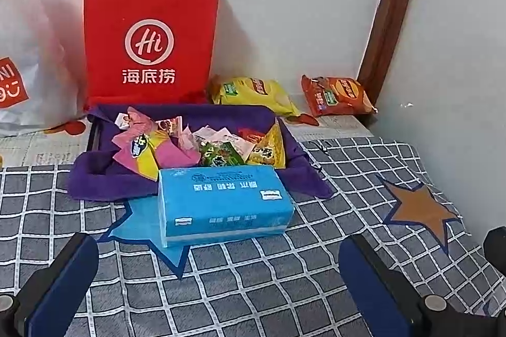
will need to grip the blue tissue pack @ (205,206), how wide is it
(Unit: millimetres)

That'd be about 94 mm.

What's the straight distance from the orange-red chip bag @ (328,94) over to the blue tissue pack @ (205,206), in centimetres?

It comes to 49.9 cm.

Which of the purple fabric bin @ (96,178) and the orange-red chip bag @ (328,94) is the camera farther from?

The orange-red chip bag is more distant.

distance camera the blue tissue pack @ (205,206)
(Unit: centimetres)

About 35.4 cm from the camera.

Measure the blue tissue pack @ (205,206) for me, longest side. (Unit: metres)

Around 0.160 m, longest side.

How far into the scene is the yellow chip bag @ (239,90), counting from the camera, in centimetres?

The camera is 65.4 cm from the yellow chip bag @ (239,90).

